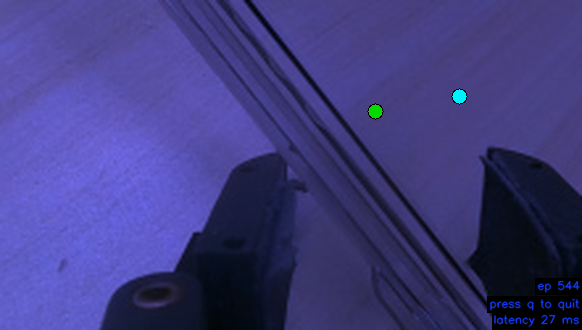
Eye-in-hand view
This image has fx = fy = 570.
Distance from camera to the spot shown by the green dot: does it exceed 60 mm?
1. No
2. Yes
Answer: 2
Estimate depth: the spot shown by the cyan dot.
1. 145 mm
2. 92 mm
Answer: 1
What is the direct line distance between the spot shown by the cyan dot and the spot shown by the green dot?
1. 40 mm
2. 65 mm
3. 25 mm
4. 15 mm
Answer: 3
